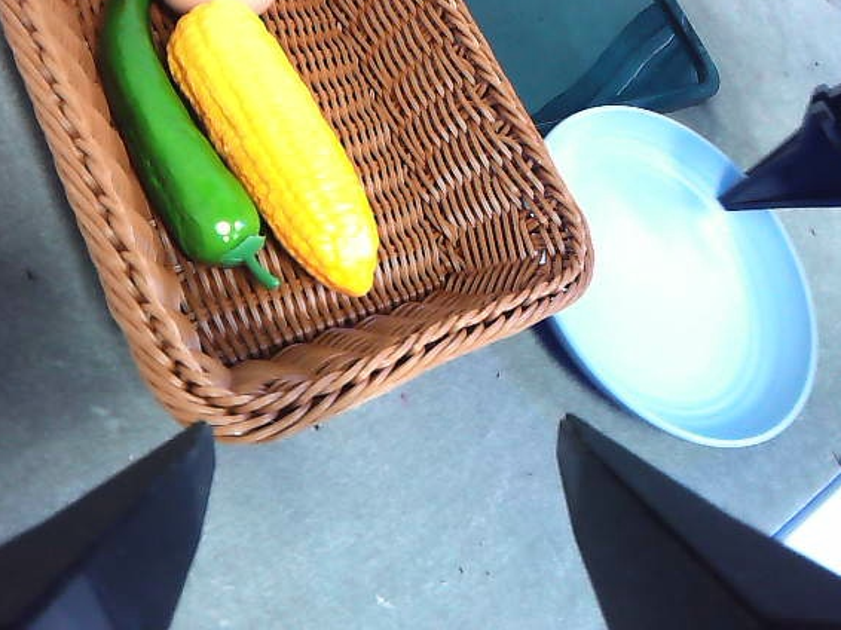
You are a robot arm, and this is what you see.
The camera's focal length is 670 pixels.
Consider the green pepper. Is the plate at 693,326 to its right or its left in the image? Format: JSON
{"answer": "right"}
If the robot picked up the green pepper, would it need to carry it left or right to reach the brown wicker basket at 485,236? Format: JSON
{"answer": "right"}
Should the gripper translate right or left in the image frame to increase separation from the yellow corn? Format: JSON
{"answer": "right"}
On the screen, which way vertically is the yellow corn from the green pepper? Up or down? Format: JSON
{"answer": "up"}
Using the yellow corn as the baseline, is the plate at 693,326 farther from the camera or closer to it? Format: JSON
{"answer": "farther"}
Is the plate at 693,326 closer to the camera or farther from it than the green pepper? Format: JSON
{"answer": "farther"}
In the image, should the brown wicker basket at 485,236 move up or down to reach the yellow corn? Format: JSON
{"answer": "up"}
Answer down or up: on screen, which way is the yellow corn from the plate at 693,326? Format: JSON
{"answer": "up"}
